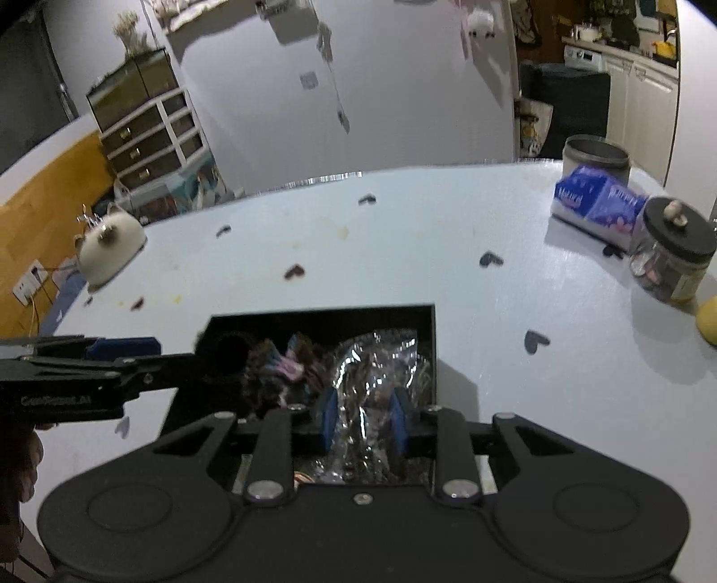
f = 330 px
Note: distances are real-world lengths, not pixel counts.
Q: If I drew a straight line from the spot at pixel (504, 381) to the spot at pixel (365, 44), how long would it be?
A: Around 104.7 cm.
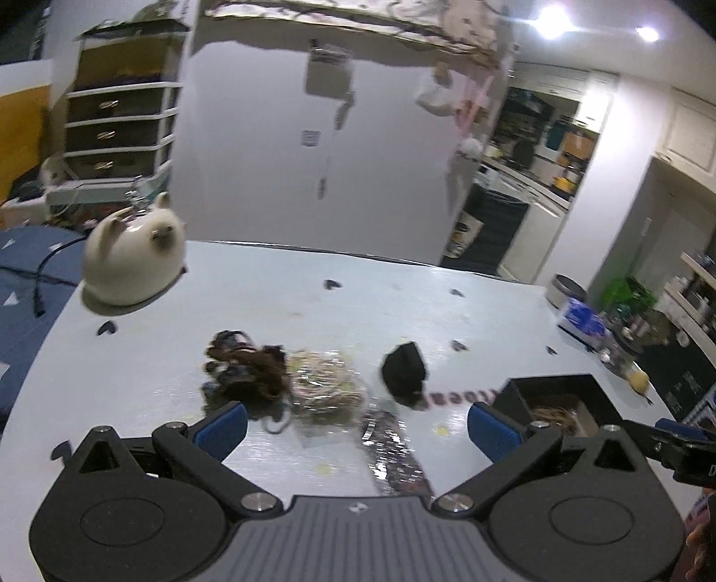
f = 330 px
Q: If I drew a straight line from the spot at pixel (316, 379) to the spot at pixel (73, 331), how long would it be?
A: Around 32.9 cm.
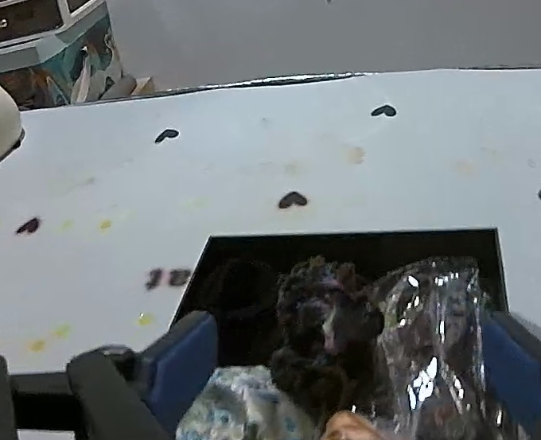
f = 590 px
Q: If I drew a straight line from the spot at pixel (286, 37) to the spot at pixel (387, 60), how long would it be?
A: Around 24.0 cm.
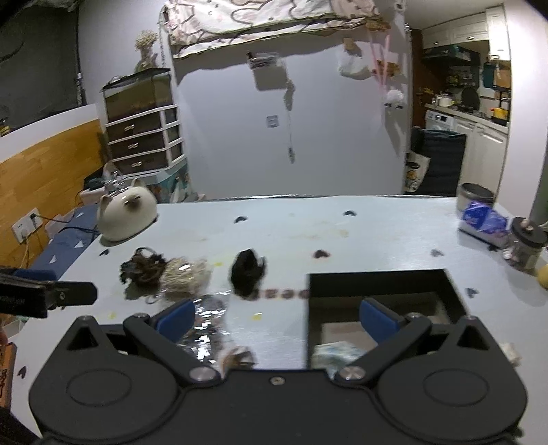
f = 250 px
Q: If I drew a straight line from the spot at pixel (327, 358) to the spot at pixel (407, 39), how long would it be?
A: Around 131.6 cm.
